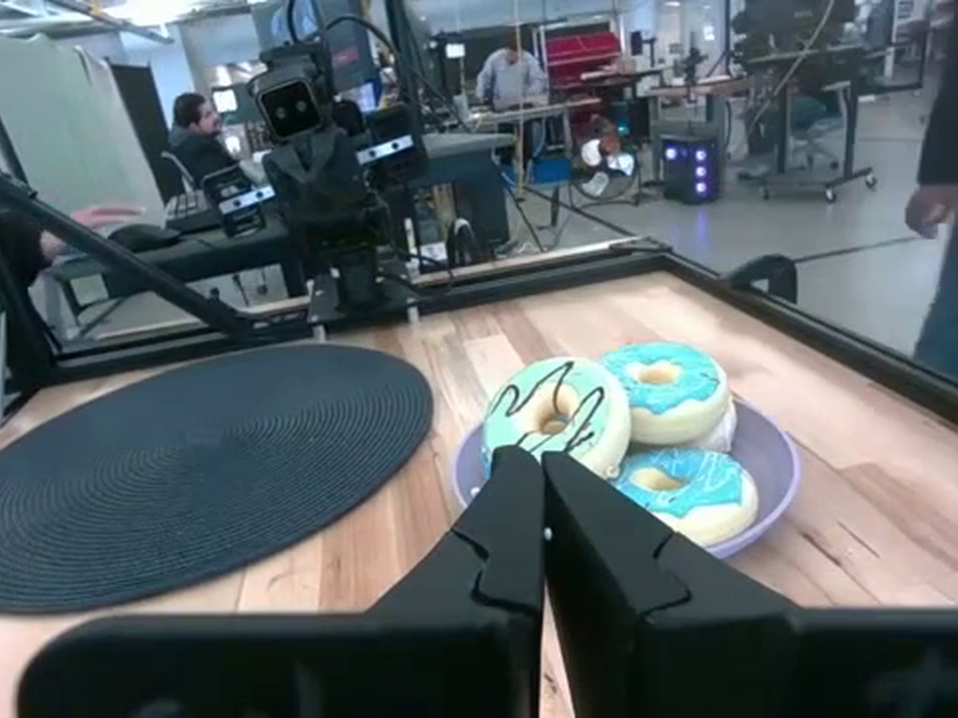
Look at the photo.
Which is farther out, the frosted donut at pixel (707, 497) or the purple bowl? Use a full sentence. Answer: Of the frosted donut at pixel (707, 497) and the purple bowl, the camera is farther from the purple bowl.
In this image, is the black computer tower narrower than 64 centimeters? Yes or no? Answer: yes
